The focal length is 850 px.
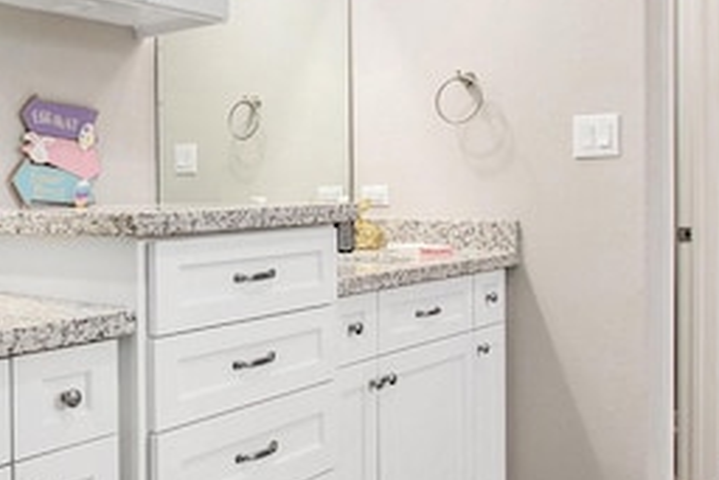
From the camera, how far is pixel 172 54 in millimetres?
2357

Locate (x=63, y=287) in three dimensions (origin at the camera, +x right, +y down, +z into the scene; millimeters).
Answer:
(-550, 90, 1503)

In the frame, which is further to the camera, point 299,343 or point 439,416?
point 439,416

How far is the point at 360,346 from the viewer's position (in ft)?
6.70

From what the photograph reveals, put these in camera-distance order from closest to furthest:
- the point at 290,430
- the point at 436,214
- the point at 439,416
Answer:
the point at 290,430, the point at 439,416, the point at 436,214

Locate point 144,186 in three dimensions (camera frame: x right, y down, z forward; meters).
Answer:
(-0.60, -0.15, 2.30)

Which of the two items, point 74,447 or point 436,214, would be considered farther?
point 436,214

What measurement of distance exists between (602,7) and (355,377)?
4.38 feet

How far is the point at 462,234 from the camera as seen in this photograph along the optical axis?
2.86 m

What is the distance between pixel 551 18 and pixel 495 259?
0.74m

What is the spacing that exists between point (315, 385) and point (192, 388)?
365mm

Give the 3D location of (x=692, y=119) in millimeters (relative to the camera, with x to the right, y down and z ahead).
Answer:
(1112, -429, 3256)

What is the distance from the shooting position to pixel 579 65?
2.64 m

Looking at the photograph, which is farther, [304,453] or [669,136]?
[669,136]

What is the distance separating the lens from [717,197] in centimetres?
332

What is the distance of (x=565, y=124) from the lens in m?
2.67

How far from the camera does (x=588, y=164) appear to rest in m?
2.65

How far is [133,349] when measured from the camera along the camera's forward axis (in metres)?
1.41

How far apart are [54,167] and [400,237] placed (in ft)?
4.30

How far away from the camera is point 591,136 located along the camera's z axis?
2630mm

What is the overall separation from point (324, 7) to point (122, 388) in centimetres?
190

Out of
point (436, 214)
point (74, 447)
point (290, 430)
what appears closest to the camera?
point (74, 447)

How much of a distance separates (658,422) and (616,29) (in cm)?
112
